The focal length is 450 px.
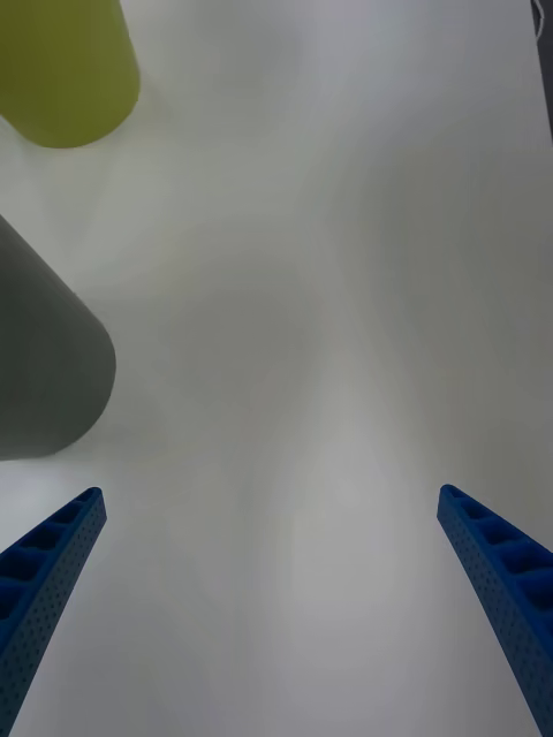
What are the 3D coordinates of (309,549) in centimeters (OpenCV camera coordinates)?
(2.9, 15.2, 38.4)

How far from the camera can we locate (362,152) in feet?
1.554

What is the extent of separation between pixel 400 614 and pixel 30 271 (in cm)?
37.4

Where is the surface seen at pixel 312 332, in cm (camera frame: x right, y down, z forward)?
(3.6, -3.7, 42.9)

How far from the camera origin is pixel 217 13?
53.1 centimetres

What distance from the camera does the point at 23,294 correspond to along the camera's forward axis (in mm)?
262

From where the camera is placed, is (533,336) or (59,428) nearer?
(59,428)

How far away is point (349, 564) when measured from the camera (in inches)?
14.92

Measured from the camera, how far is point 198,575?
384mm

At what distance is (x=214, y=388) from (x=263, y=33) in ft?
1.380

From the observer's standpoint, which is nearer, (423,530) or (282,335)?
(423,530)

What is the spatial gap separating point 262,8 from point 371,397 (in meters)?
0.478

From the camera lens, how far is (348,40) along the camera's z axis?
50.9cm

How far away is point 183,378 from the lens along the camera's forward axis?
1.398 feet

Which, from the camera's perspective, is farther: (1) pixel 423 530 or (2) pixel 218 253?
(2) pixel 218 253

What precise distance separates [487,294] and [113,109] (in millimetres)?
433

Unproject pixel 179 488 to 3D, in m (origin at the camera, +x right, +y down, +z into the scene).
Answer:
(-0.085, 0.105, 0.402)

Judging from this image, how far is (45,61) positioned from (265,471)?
408mm

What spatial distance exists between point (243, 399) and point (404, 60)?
418 mm

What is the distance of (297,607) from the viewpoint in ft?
1.226

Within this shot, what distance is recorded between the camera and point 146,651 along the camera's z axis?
1.224 ft
